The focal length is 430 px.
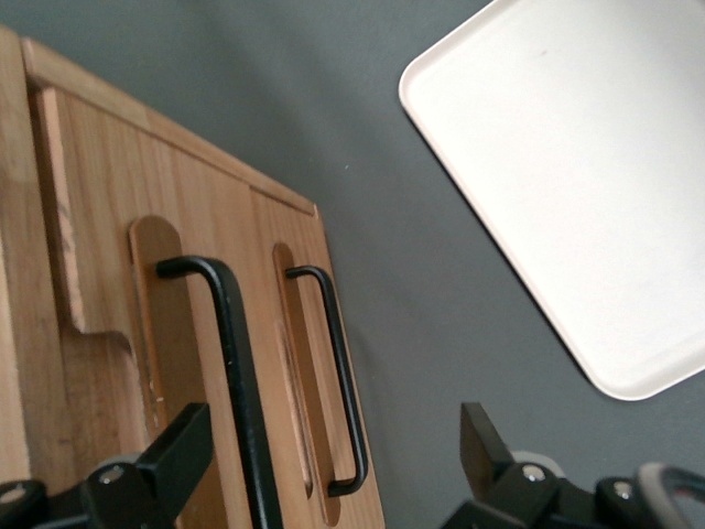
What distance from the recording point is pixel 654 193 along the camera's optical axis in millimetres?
368

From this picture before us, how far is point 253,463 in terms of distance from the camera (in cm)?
16.4

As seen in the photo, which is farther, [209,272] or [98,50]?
[98,50]

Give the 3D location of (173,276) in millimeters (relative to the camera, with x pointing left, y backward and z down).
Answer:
(75, -172, 4)

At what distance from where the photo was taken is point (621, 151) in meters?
0.376

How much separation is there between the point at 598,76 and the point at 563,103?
0.037 metres

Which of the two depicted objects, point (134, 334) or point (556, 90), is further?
point (556, 90)

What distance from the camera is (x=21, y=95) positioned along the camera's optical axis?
13.6 cm

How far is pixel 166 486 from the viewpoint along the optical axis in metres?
0.111

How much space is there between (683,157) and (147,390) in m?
0.439

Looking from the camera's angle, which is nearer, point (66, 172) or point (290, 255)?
point (66, 172)

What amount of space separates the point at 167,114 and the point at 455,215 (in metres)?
0.355

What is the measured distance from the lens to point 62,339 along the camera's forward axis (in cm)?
13.0

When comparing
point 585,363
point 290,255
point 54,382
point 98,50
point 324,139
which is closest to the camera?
point 54,382

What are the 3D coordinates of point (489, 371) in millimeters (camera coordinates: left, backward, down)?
(-125, -400, 101)

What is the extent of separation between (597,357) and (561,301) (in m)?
0.058

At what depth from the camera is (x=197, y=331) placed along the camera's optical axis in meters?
0.185

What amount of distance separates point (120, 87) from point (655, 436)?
67.6 cm

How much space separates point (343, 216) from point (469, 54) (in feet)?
0.661

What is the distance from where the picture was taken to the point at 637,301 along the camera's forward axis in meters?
0.369

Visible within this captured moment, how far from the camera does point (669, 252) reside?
364 millimetres

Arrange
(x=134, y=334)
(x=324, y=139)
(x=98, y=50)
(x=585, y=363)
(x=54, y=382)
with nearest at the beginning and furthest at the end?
(x=54, y=382) → (x=134, y=334) → (x=585, y=363) → (x=324, y=139) → (x=98, y=50)

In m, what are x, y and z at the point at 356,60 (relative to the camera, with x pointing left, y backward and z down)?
(0.001, -0.442, -0.215)
